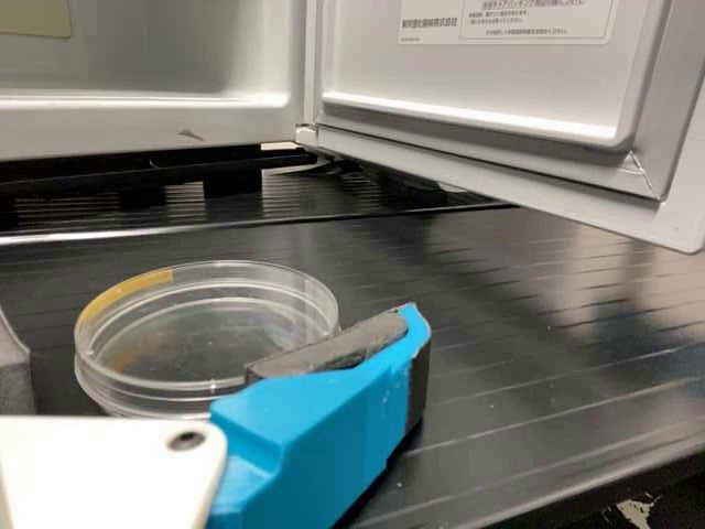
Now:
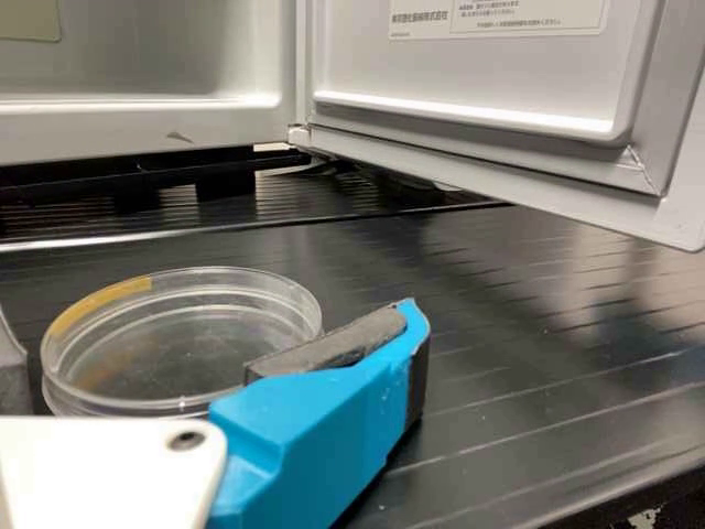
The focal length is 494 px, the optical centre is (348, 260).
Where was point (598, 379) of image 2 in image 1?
[597, 373]
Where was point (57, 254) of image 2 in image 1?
[72, 246]
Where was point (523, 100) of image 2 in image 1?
[528, 105]
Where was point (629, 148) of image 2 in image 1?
[631, 153]
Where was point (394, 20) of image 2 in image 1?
[404, 25]
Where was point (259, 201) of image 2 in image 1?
[265, 198]
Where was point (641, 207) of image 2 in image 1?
[641, 211]
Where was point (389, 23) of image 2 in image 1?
[399, 28]
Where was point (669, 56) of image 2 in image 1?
[669, 66]
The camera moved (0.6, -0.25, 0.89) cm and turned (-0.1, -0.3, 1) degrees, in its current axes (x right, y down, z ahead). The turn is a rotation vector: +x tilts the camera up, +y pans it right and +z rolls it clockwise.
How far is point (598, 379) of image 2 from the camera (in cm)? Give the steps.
Same point in image 1: (597, 373)
Lens distortion: small
Without the rotation = (597, 373) rotated by (0.1, 0.3, -1) degrees = (602, 368)
Shift in y = 368 - 379 = -11 px
Pixels from centre = 368 - 260 = 108 px
Depth = (focal length * move down - pixels from centre * move ahead) / shift = (494 * (-0.25) - 108 * 0.89) / (-11) = (-123.5 - 96.12) / (-11) = -219.62 / (-11) = 20.0 cm
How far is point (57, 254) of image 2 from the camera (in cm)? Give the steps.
Same point in image 1: (72, 246)
Lens distortion: small
Without the rotation = (72, 246) rotated by (0.1, 0.3, -1) degrees = (75, 250)
Shift in x = 75 - 57 = 18 px
Pixels from centre = 75 - 348 = -273 px
Depth = (focal length * move right - pixels from centre * move ahead) / shift = (494 * 0.6 - (-273) * 0.89) / 18 = (296.4 - (-242.97)) / 18 = 539.37 / 18 = 30.0 cm
